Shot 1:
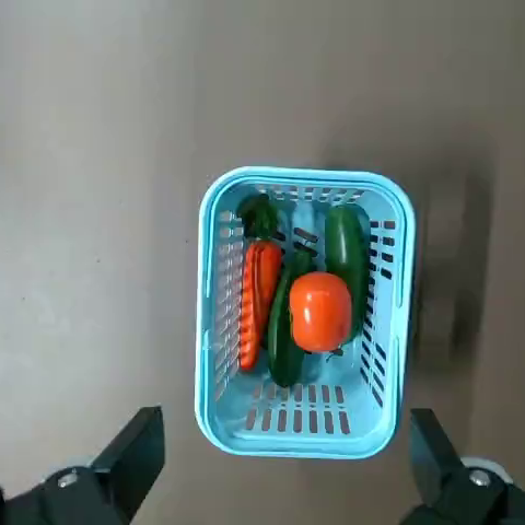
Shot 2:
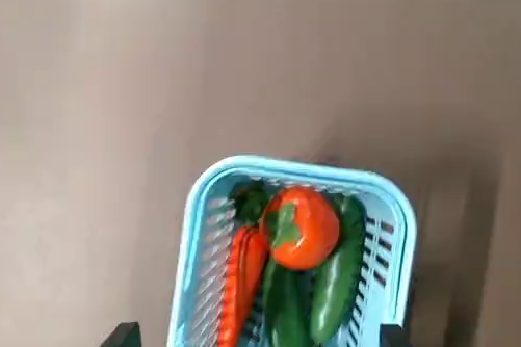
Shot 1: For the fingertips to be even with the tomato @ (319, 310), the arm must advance 28.9 centimeters.
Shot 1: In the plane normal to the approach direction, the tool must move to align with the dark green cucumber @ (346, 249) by 4.6 centimeters right and 3.1 centimeters up.
